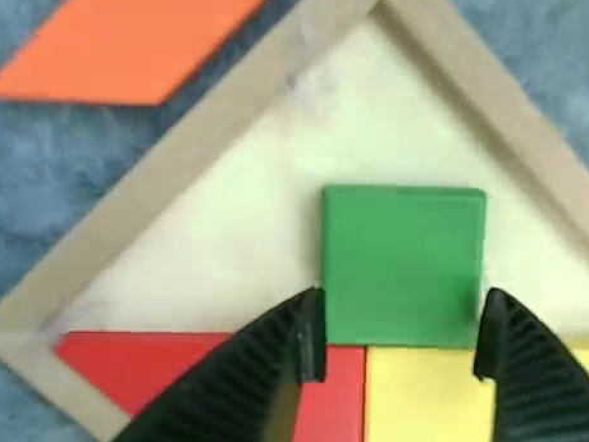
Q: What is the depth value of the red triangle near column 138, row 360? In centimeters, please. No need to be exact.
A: 13 centimeters.
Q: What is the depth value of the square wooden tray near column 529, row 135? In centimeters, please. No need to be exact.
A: 12 centimeters.
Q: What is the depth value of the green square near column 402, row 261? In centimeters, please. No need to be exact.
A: 13 centimeters.
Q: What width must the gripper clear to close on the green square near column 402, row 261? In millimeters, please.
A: Around 35 millimeters, I'd say.
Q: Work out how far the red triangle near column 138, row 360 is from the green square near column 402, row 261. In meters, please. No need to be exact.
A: Approximately 0.06 meters.
